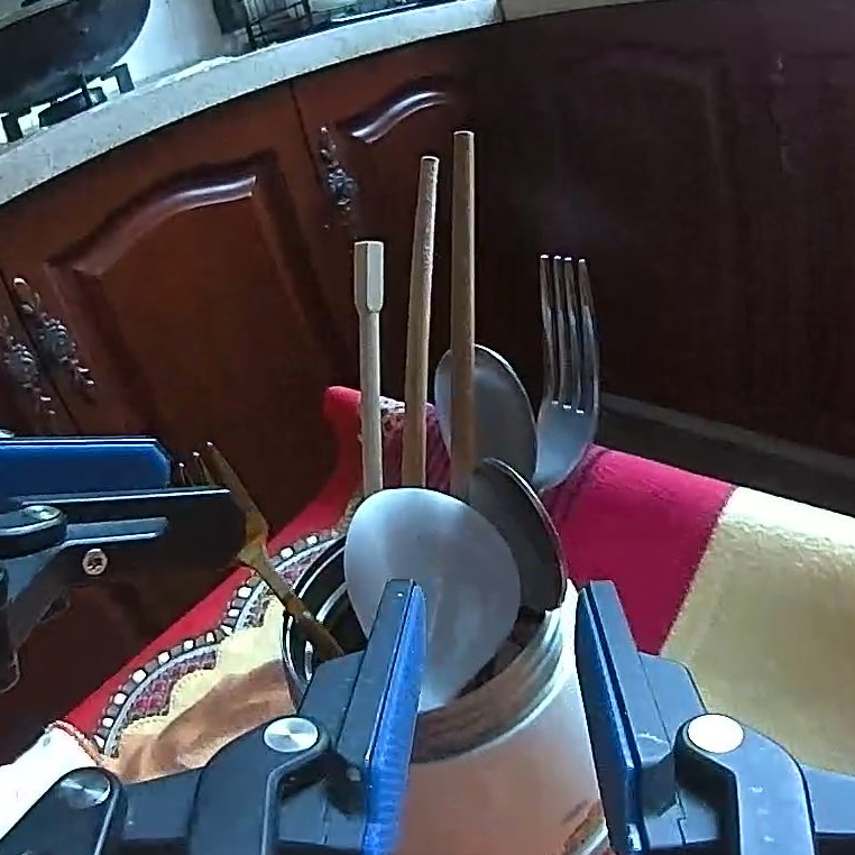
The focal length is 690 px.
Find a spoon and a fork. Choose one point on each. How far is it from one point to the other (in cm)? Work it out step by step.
Spoon: at (503, 495), depth ~ 17.0 cm
Fork: at (571, 338), depth ~ 19.0 cm
Difference in the image plane ~ 4.6 cm
Depth difference = 19.0 - 17.0 = 2.0 cm
Total distance = sqrt(difference in the image plane**2 + depth difference**2) = sqrt(4.6**2 + 2.0**2) = 5.0 cm
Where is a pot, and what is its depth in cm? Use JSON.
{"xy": [47, 49], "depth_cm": 62.3}
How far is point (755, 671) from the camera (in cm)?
25.6
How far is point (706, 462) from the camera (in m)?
1.103
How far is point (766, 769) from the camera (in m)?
0.070
